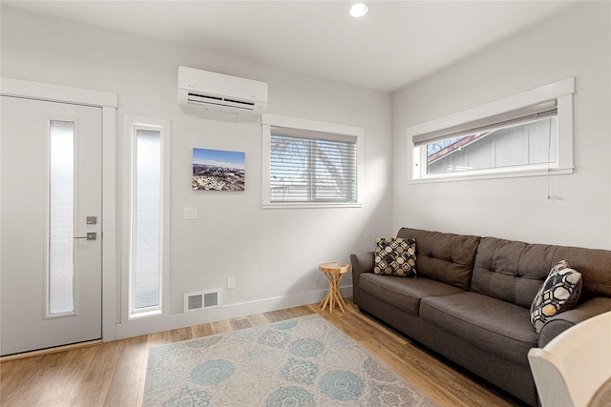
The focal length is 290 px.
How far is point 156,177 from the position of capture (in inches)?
109

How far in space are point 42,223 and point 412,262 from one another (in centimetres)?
338

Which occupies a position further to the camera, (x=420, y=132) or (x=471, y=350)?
(x=420, y=132)

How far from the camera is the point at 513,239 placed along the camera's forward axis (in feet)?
8.61

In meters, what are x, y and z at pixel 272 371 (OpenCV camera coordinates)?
(-0.24, 1.21, 2.07)

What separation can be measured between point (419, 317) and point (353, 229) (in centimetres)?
153

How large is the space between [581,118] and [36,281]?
14.6 feet

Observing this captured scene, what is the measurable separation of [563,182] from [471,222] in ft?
2.81

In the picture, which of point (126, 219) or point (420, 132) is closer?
point (126, 219)

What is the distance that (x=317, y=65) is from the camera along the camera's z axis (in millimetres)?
3182

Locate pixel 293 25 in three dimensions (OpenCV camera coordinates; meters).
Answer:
(-0.10, -1.54, 2.48)

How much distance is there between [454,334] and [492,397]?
0.40 meters

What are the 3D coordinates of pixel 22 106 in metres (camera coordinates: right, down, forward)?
(-2.24, -0.77, 2.28)

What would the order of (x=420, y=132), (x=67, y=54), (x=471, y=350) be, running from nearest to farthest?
(x=471, y=350), (x=67, y=54), (x=420, y=132)

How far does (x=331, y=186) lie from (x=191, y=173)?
1.68 metres

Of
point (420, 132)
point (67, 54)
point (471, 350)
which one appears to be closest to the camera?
point (471, 350)

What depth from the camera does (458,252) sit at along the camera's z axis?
2717mm

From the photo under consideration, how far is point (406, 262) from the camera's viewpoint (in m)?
3.02

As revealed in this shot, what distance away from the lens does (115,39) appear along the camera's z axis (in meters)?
2.57

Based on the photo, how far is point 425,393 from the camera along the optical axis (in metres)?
1.83

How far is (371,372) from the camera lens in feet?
6.75

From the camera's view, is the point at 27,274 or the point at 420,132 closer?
the point at 27,274

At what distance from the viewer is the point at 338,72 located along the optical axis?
11.0ft
